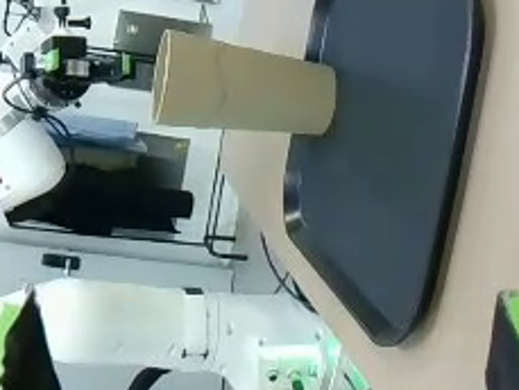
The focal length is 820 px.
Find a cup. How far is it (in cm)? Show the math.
Pixel: (220, 87)
Opposite edges: (155, 77), (334, 89)
Span in pixels = √((334 - 155)² + (89 - 77)²) = 179 px
True span ≈ 16.0 cm
Distance = focal length · true span / span in pixels = 820 · 16.0 / 179 = 73.3 cm
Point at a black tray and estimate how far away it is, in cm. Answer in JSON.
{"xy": [397, 26], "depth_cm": 61.0}
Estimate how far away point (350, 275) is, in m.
0.63
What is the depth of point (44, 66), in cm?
102.5
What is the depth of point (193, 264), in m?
4.42
